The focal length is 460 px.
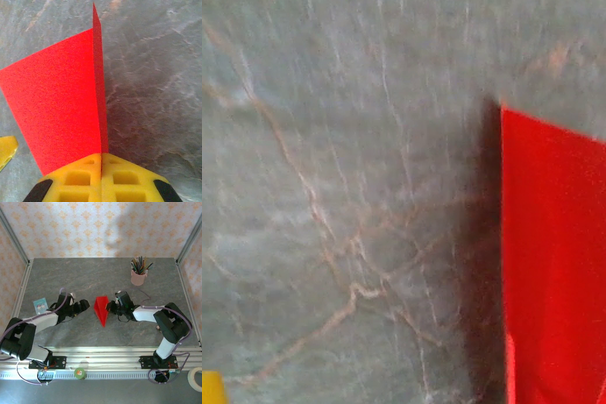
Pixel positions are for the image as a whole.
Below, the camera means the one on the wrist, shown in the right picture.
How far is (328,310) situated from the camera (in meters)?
0.14

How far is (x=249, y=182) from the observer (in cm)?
12.4

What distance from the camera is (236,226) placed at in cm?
12.1

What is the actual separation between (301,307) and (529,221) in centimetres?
8.8

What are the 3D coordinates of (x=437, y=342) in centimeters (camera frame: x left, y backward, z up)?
(-1.3, -16.9, -5.3)

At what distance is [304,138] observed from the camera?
5.30 inches

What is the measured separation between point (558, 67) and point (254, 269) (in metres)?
0.17

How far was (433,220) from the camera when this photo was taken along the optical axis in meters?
0.17

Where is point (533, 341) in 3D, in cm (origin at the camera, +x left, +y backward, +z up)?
(-4.9, -16.9, -5.3)

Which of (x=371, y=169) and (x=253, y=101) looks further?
(x=371, y=169)

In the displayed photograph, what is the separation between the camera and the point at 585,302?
14.8cm

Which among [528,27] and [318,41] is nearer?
[318,41]

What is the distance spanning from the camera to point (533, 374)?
0.17 m

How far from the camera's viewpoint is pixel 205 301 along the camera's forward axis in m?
0.12

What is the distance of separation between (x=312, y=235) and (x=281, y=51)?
53mm

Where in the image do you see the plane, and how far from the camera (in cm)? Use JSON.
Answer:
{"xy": [571, 292], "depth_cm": 15.3}

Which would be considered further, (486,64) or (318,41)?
(486,64)

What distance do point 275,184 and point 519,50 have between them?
5.06 inches
